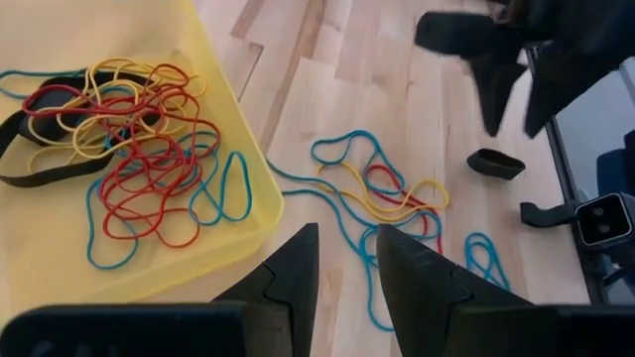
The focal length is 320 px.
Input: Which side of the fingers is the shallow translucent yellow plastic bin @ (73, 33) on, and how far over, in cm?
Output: 26.2 to the left
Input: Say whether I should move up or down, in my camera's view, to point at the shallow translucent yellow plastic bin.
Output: up
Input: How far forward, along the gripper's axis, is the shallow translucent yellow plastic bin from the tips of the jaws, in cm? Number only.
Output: 25.8
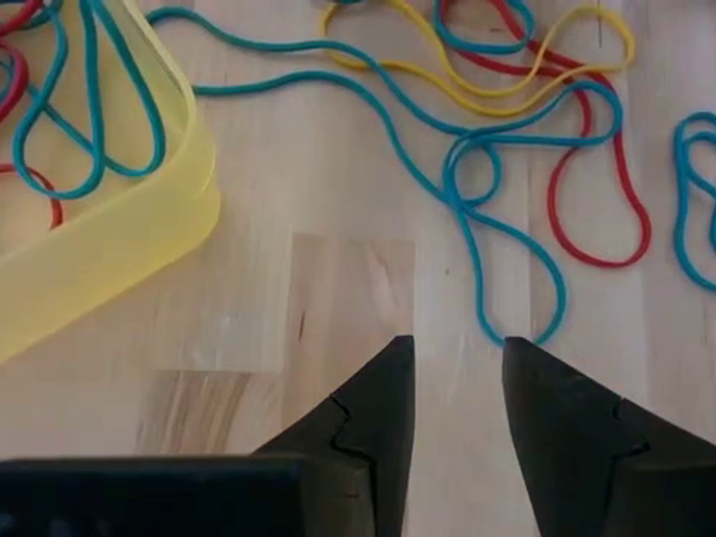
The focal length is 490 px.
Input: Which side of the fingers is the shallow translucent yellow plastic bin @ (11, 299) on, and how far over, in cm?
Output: 10.4 to the left
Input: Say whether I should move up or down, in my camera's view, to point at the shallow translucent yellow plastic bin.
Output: up
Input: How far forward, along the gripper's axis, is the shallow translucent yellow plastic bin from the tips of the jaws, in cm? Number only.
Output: 0.5
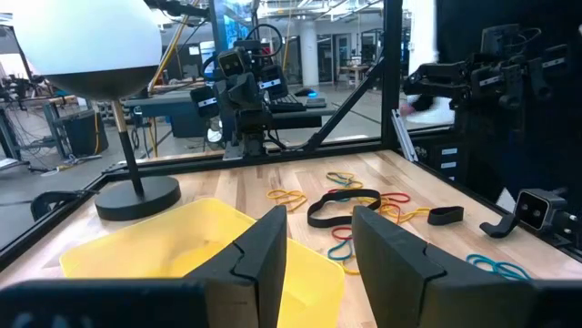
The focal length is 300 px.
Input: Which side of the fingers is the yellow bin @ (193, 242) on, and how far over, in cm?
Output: 13.6 to the left
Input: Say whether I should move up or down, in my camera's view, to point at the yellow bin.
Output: down
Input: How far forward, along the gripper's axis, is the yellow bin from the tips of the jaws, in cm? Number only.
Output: 21.4
